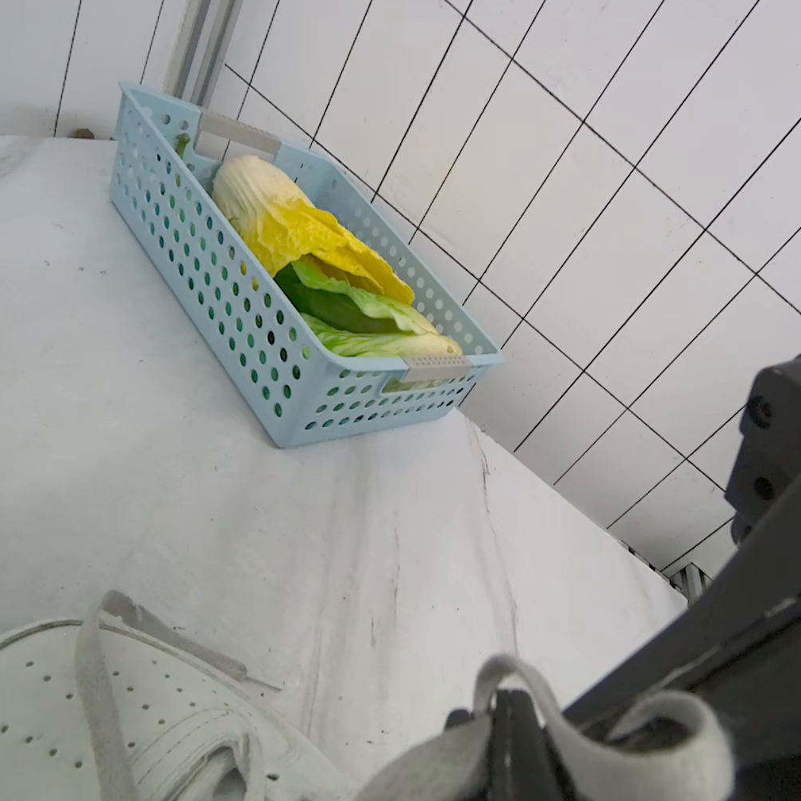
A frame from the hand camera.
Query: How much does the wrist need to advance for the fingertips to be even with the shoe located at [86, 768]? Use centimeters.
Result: 2.9 centimeters more.
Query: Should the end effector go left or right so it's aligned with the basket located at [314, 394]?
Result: Going by the photo, left.
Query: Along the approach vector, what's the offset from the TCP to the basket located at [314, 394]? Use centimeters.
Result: Looks like 22.8 centimeters.
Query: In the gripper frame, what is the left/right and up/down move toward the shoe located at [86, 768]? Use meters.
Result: To center the shoe located at [86, 768] on the tool axis, the gripper moves 0.103 meters to the left and 0.057 meters down.
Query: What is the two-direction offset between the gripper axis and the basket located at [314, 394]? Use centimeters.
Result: The gripper should go 8.6 centimeters to the left and 3.9 centimeters down.
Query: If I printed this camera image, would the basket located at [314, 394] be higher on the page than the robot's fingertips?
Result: Yes.
